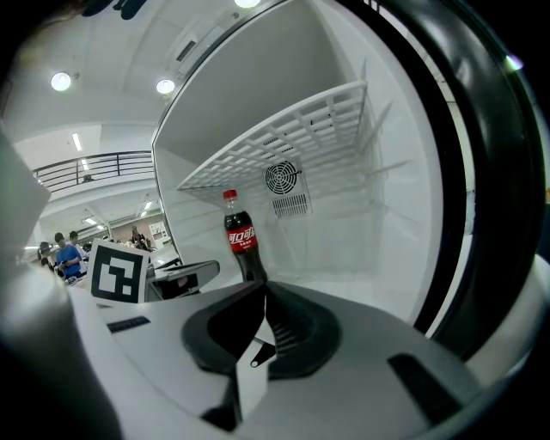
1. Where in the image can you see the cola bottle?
(242, 246)
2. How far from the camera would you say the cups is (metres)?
not in frame
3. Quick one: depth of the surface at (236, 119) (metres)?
0.225 metres
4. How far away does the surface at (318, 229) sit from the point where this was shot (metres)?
0.295 metres
